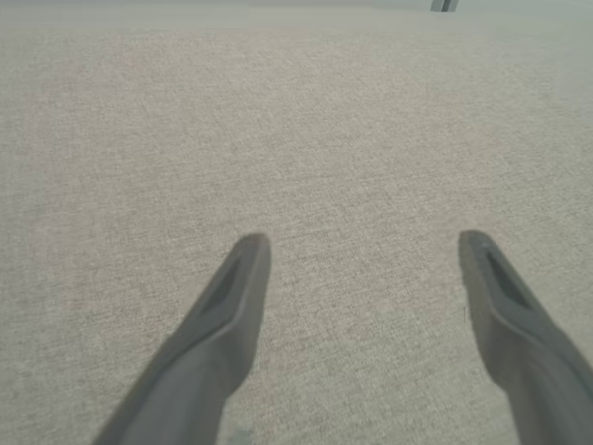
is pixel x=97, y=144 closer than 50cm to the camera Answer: Yep
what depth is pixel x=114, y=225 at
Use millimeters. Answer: Roughly 203mm
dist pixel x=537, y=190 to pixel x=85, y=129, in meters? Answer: Roughly 0.239m
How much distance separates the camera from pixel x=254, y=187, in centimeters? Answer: Roughly 22.7cm
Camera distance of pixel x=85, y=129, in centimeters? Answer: Roughly 24.7cm
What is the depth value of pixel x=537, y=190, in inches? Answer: Roughly 9.9in
